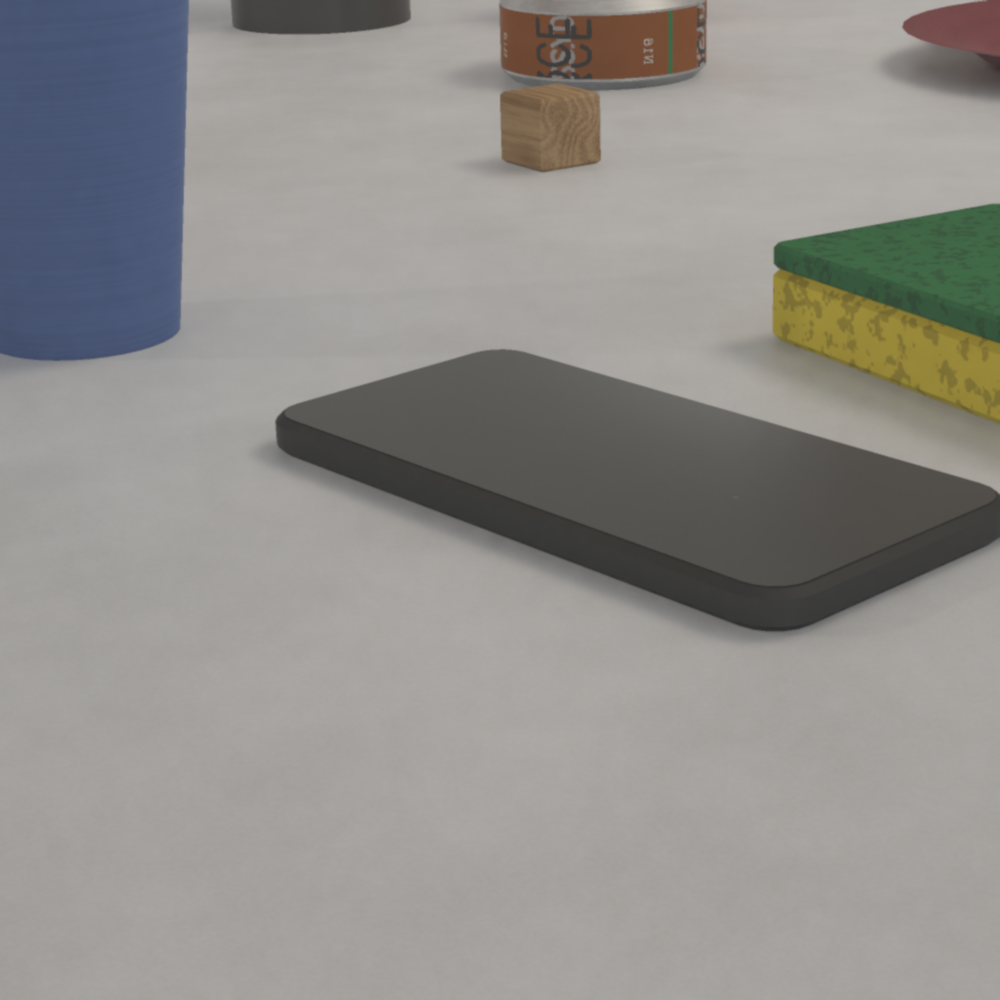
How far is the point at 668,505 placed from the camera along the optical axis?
404 mm

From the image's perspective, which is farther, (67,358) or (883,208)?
(883,208)

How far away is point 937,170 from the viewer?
2.318ft

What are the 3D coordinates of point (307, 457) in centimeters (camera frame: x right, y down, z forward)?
(-4.0, -0.9, 45.4)

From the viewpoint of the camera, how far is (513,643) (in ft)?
1.206

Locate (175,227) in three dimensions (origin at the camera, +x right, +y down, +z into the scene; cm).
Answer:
(-8.1, -6.8, 53.8)

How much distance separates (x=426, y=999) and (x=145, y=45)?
0.303 metres

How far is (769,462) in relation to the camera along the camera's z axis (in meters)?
0.424

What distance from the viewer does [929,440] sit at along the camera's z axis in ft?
1.505

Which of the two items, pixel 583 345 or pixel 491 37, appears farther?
pixel 491 37

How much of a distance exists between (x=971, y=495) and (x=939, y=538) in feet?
0.064

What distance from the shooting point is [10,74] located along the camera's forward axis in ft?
1.641

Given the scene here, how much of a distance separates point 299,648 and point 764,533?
3.41 inches

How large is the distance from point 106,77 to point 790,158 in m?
0.296

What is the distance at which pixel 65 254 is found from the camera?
520 millimetres

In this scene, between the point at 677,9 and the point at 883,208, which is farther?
the point at 677,9

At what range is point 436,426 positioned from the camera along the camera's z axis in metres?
0.451
